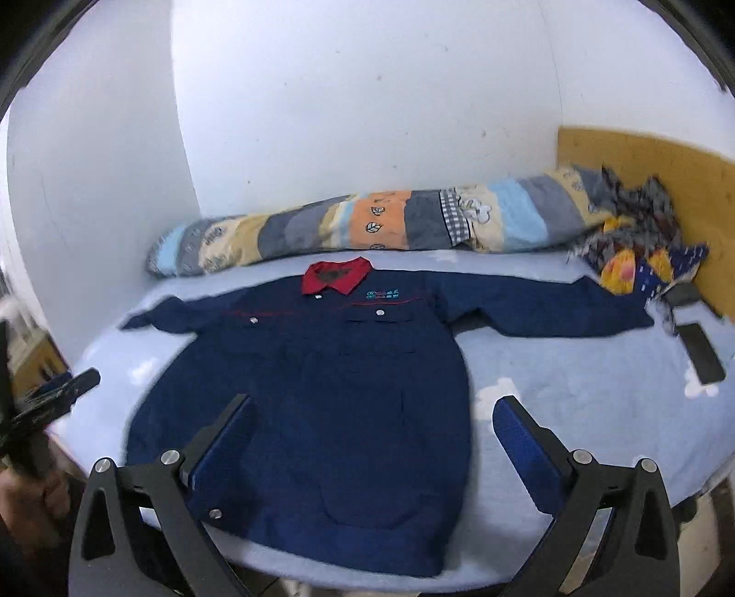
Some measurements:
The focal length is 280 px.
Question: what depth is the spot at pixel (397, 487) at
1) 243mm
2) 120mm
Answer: 1)

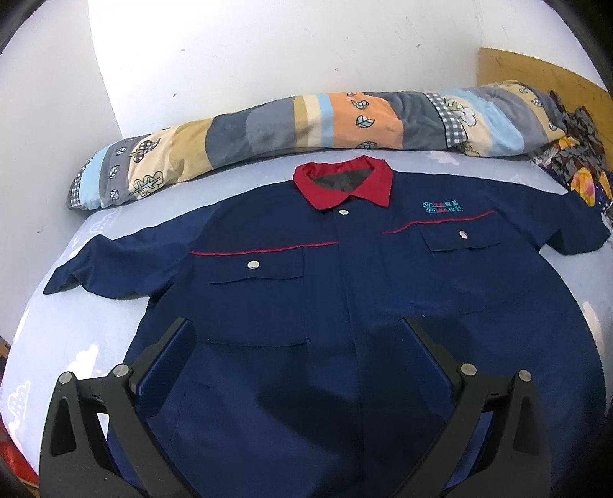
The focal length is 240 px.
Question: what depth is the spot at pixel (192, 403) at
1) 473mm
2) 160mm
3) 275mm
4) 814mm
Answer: 2)

